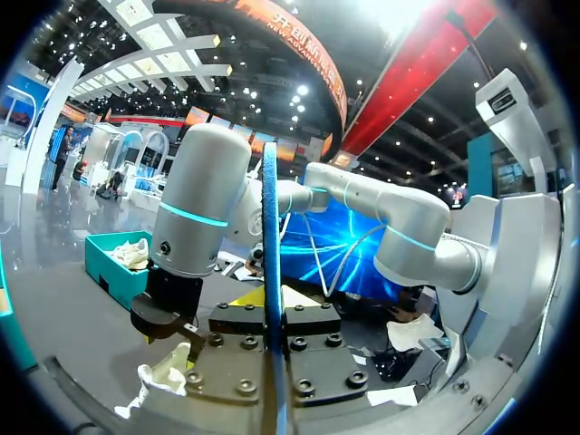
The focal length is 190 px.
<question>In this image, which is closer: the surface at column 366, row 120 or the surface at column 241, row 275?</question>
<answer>That's the surface at column 241, row 275.</answer>
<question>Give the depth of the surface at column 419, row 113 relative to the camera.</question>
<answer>Estimated at 3.56 m.</answer>
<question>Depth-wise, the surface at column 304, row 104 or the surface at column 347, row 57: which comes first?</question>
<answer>The surface at column 347, row 57 is nearer the lens.</answer>
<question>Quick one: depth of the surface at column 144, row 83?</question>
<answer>4.41 m from the camera.</answer>
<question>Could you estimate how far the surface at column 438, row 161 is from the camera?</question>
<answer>About 4.67 m.</answer>
